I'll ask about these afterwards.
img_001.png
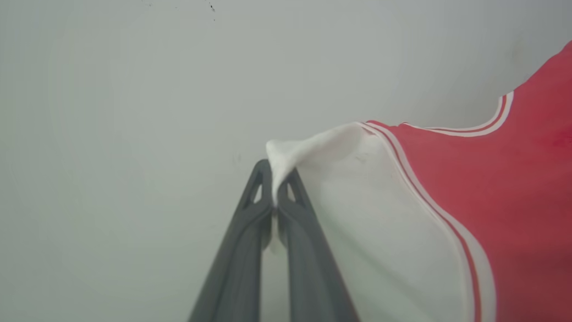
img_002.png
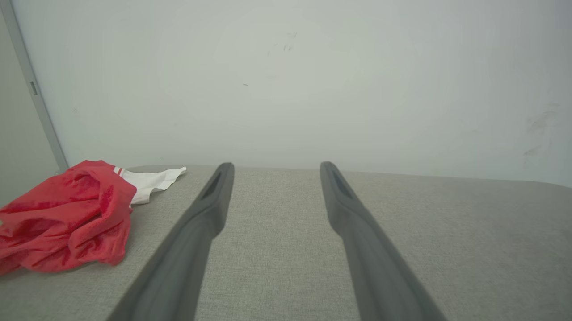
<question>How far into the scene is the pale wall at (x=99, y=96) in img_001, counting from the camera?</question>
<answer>From the lens, the pale wall at (x=99, y=96) in img_001 is about 398 mm away.</answer>
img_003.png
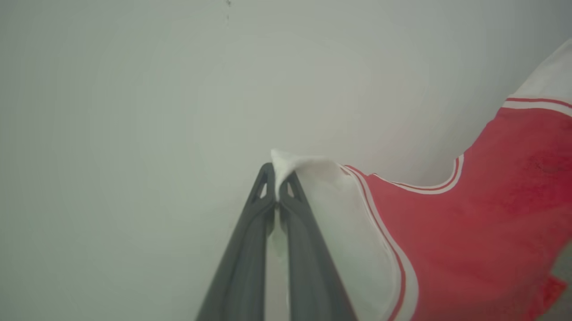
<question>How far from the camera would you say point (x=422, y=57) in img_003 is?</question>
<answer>The depth at point (x=422, y=57) in img_003 is 306 mm.</answer>
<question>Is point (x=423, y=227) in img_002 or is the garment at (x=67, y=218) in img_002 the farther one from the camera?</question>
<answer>Looking at point (x=423, y=227) in img_002 and the garment at (x=67, y=218) in img_002, the one further back is point (x=423, y=227) in img_002.</answer>
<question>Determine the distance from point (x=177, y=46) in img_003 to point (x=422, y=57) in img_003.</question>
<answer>distance from point (x=177, y=46) in img_003 to point (x=422, y=57) in img_003 is roughly 325 mm</answer>
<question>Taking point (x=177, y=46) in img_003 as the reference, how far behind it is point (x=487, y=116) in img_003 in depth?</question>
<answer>Along the viewing axis, point (x=487, y=116) in img_003 lies beyond point (x=177, y=46) in img_003 by 103 mm.</answer>
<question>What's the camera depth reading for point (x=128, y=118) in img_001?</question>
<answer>The camera sees point (x=128, y=118) in img_001 at a depth of 416 mm.</answer>
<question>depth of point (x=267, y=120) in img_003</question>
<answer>The distance between the lens and point (x=267, y=120) in img_003 is 270 mm.</answer>
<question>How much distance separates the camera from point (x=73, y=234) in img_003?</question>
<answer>The estimated depth of point (x=73, y=234) in img_003 from the camera is 237 mm.</answer>
